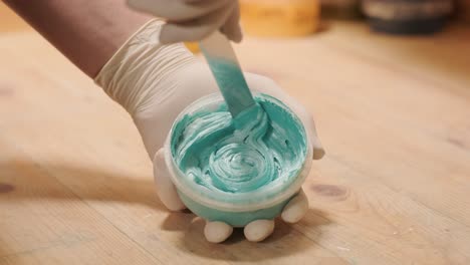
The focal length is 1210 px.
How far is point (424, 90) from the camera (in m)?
1.090
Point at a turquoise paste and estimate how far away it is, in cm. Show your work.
Pixel: (240, 148)
Endpoints: (172, 153), (306, 143)
Apparent size = sqrt((306 - 172)**2 + (153 - 143)**2) = 134 px
Actual size ~ 8.6 cm
Distance from the camera = focal length * actual size / apparent size = 1210 * 8.6 / 134 = 77.7 cm
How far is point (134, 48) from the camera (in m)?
0.836
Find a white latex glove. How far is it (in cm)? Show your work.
Pixel: (168, 95)
Endpoints: (122, 47), (290, 222)
Apparent size = sqrt((290 - 122)**2 + (222 - 47)**2) = 243 px
Actual size ~ 16.7 cm
Distance from the camera = focal length * actual size / apparent size = 1210 * 16.7 / 243 = 83.2 cm
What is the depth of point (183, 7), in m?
0.691
